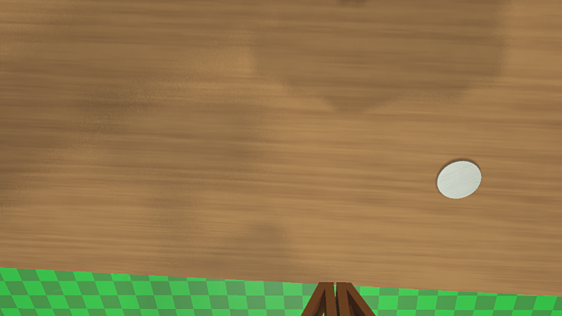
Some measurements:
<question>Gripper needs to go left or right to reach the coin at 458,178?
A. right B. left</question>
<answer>A</answer>
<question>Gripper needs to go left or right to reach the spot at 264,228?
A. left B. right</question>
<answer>A</answer>
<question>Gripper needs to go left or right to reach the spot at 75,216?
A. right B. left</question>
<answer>B</answer>
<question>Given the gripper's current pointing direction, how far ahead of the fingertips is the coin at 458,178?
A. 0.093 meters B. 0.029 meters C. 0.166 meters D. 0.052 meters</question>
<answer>A</answer>
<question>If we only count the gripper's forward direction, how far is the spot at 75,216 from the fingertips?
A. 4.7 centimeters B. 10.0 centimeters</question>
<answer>B</answer>
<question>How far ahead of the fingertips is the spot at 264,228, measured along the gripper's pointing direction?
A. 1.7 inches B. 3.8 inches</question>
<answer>B</answer>
